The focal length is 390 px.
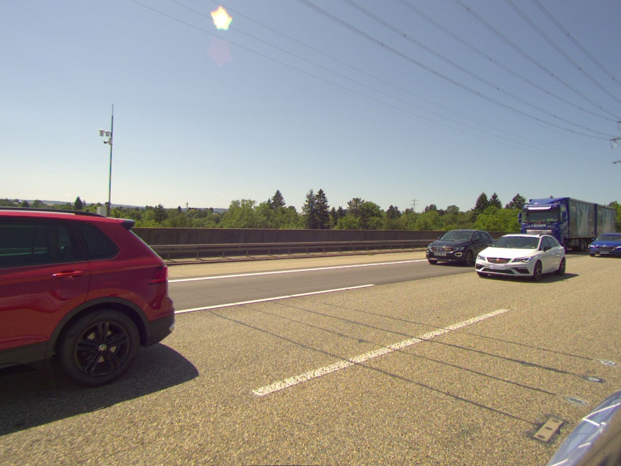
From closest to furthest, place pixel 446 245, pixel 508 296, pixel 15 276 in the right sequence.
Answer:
pixel 15 276
pixel 508 296
pixel 446 245

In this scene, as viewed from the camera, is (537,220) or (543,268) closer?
(543,268)

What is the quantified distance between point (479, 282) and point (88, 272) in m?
10.7

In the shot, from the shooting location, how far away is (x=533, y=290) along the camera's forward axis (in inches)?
401

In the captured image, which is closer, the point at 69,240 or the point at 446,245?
the point at 69,240

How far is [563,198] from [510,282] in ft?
70.1

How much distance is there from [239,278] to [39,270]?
8249mm

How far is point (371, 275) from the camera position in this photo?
1238cm

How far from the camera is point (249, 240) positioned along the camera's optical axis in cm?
1959

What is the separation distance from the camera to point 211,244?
16.7m

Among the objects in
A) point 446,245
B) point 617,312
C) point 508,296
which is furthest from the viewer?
point 446,245

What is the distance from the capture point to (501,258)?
1236 centimetres

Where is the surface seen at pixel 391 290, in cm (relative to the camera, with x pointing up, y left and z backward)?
(-136, -200, -970)

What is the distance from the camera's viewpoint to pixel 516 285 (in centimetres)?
1088

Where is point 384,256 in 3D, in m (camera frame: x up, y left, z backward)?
(-1.24, -4.03, -21.57)

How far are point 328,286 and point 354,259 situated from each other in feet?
30.5

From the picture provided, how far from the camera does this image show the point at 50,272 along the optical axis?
127 inches

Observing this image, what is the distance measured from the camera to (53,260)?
11.1 ft

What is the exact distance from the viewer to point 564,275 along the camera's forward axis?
1376 centimetres

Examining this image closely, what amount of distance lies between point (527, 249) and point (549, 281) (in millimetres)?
1065

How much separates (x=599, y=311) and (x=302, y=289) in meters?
5.88

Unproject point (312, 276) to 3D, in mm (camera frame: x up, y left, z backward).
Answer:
(-1294, -44, -12005)

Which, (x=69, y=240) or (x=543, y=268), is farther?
(x=543, y=268)
